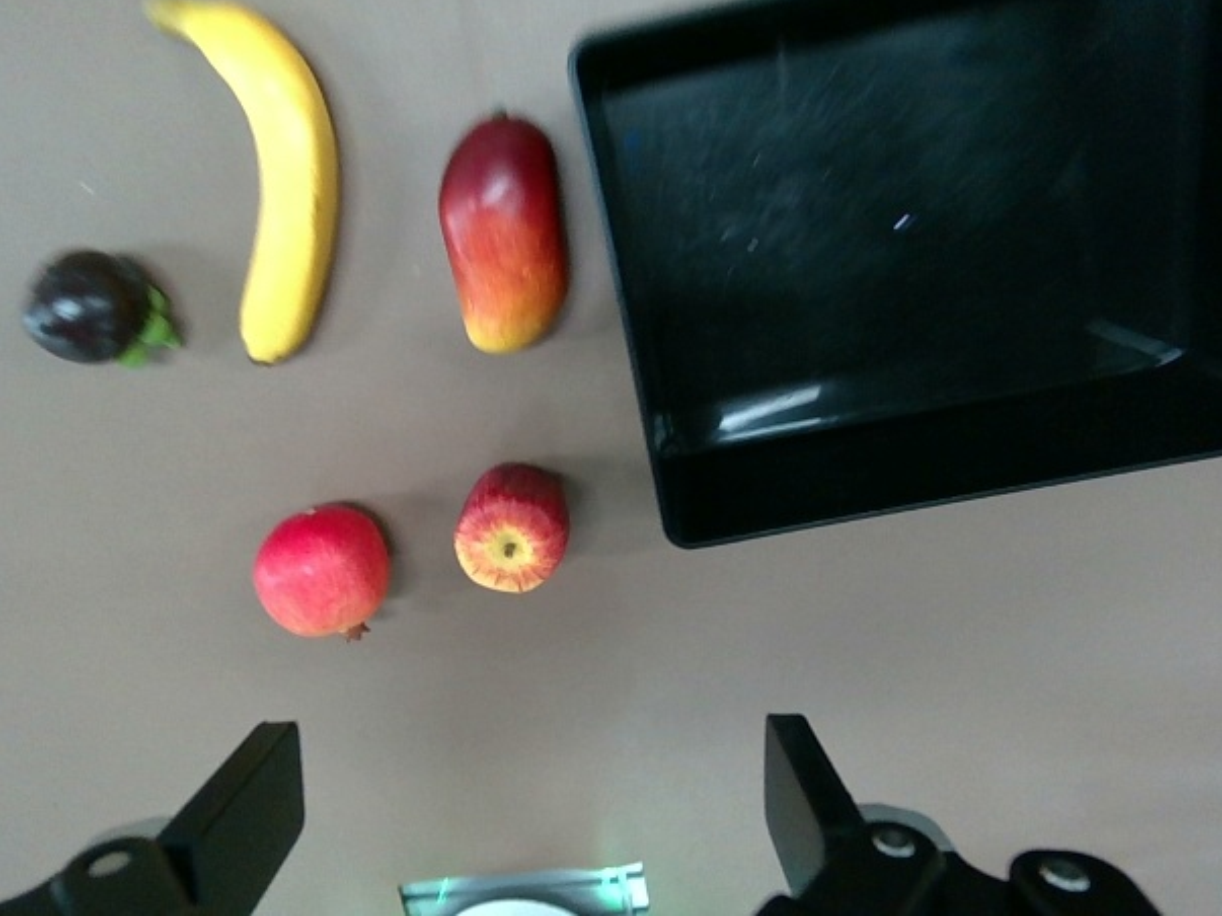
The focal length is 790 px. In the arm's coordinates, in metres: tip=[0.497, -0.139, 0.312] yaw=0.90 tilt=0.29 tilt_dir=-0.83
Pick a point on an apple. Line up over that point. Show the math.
Apple: at (511, 529)
Spot straight below the gripper: (594, 343)
Offset right in the image ≈ -0.045 m
Offset up in the image ≈ -0.091 m
Image right, in the arm's axes = (cos(yaw), sin(yaw)) = (cos(0.90), sin(0.90)) = (0.622, 0.783)
Image up, in the arm's axes = (-sin(yaw), cos(yaw)) = (-0.783, 0.622)
Move = offset right × image right + offset up × image up = -0.045 × (0.622, 0.783) + (-0.091) × (-0.783, 0.622) = (0.043, -0.092) m
Target = tip + move = (0.497, -0.139) + (0.043, -0.092) = (0.540, -0.231) m
Distance to move = √(0.043² + (-0.092)²) = 0.102 m
Already lined up (within 0.02 m)? 0.102 ≥ 0.02, so no
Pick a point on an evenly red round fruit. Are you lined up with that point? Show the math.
Evenly red round fruit: at (323, 562)
Spot straight below the gripper: (594, 343)
Offset right in the image ≈ -0.156 m
Offset up in the image ≈ -0.114 m
Image right, in the arm's axes = (cos(yaw), sin(yaw)) = (cos(0.90), sin(0.90)) = (0.622, 0.783)
Image up, in the arm's axes = (-sin(yaw), cos(yaw)) = (-0.783, 0.622)
Move = offset right × image right + offset up × image up = -0.156 × (0.622, 0.783) + (-0.114) × (-0.783, 0.622) = (-0.008, -0.193) m
Target = tip + move = (0.497, -0.139) + (-0.008, -0.193) = (0.489, -0.332) m
Distance to move = √((-0.008)² + (-0.193)²) = 0.193 m
Lined up (within 0.02 m)? 0.193 ≥ 0.02, so no
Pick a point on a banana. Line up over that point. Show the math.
Banana: at (260, 63)
Spot straight below the gripper: (594, 343)
Offset right in the image ≈ -0.162 m
Offset up in the image ≈ 0.151 m
Image right, in the arm's axes = (cos(yaw), sin(yaw)) = (cos(0.90), sin(0.90)) = (0.622, 0.783)
Image up, in the arm's axes = (-sin(yaw), cos(yaw)) = (-0.783, 0.622)
Move = offset right × image right + offset up × image up = -0.162 × (0.622, 0.783) + 0.151 × (-0.783, 0.622) = (-0.219, -0.033) m
Target = tip + move = (0.497, -0.139) + (-0.219, -0.033) = (0.278, -0.172) m
Distance to move = √((-0.219)² + (-0.033)²) = 0.221 m
Already lined up (within 0.02 m)? 0.221 ≥ 0.02, so no
